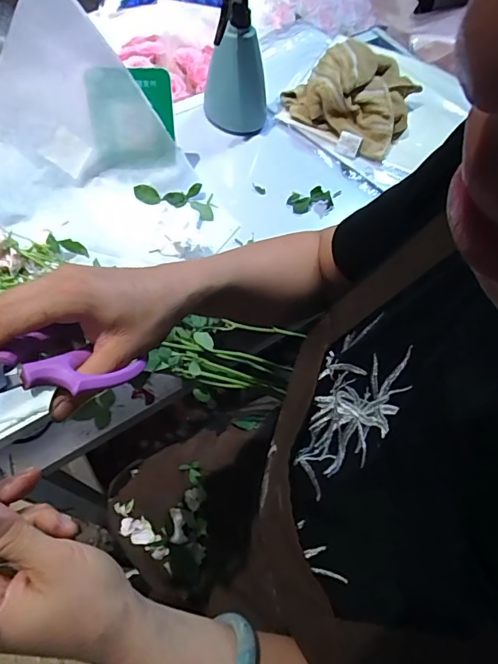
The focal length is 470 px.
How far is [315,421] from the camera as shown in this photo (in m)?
0.316

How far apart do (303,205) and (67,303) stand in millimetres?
504

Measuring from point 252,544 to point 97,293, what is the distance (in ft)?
1.197

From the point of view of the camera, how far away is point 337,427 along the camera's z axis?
291 mm

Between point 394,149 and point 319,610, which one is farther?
point 394,149

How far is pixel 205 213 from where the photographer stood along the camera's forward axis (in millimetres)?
683

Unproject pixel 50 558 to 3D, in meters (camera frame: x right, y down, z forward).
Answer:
(-0.101, 0.115, 0.238)

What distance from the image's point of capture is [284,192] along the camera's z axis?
2.373 feet

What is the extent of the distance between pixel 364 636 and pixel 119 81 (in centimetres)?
65.9

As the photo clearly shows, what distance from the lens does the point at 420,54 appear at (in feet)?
3.133

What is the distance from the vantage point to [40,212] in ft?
2.165

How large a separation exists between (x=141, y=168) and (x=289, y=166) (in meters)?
0.231

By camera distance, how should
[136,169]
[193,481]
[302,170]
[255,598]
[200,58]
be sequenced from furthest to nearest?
[200,58] > [302,170] > [136,169] > [193,481] > [255,598]

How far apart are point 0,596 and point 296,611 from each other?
0.168 metres

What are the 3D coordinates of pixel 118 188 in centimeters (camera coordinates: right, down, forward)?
(-19.1, -21.0, 68.3)

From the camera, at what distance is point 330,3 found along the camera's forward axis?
3.777 ft

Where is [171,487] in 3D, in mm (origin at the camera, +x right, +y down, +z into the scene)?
(-100, 201, 605)

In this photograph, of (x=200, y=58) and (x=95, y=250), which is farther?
(x=200, y=58)

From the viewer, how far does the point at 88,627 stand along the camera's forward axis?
238mm

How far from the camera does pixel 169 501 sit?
0.601 m

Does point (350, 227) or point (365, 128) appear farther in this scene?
point (365, 128)

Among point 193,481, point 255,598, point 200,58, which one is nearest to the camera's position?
point 255,598

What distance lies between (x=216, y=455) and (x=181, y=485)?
0.193 feet
